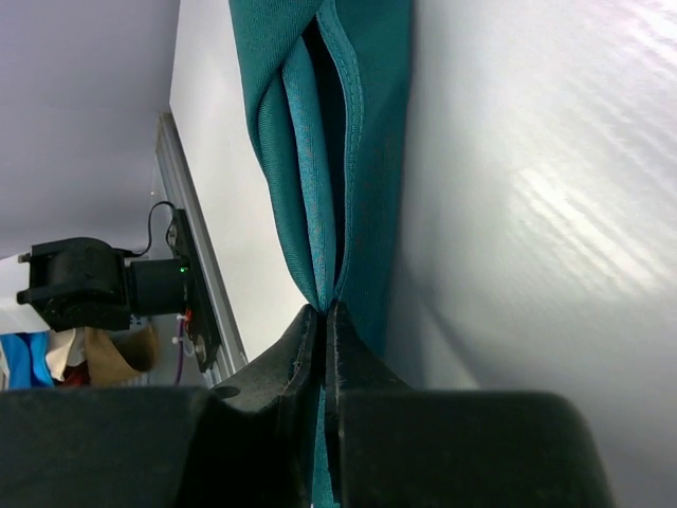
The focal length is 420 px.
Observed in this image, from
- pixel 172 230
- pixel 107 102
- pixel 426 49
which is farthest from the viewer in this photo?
pixel 107 102

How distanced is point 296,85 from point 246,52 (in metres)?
0.024

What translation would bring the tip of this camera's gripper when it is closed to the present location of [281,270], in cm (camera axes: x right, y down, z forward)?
(-3.4, -1.0, 12.9)

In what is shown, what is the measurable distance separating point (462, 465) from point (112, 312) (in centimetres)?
44.8

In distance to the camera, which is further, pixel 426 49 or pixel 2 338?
pixel 2 338

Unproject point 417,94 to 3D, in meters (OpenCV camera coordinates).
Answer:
(0.029, -0.062, 0.160)

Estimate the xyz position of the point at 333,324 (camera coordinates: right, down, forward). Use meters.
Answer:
(-0.002, 0.019, 0.120)

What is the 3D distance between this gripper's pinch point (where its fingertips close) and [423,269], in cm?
4.2

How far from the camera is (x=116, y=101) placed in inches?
22.86

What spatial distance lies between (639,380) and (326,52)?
127 millimetres

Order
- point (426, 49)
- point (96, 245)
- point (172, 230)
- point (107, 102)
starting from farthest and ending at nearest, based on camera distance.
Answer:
point (107, 102)
point (172, 230)
point (96, 245)
point (426, 49)

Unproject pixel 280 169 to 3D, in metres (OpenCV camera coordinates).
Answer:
(-0.020, -0.030, 0.142)

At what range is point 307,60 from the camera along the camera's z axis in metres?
0.134

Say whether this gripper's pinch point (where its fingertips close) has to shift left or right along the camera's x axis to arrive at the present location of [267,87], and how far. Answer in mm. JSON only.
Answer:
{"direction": "left", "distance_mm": 19}

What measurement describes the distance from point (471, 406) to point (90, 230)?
32.67 inches

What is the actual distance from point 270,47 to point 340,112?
0.030 metres

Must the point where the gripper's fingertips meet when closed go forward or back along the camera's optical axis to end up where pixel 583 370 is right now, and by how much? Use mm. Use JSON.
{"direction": "back", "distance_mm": 39}

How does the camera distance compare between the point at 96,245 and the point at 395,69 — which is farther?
the point at 96,245

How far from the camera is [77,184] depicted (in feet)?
2.149

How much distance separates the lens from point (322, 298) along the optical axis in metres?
0.135

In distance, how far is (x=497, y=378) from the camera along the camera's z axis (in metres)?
0.134

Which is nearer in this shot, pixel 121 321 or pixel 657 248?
pixel 657 248

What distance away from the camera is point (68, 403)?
0.033 metres

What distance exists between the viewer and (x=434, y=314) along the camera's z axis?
158 mm

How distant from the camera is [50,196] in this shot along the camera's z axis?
65.4cm

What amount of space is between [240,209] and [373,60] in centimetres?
22.5

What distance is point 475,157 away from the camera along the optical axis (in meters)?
0.137
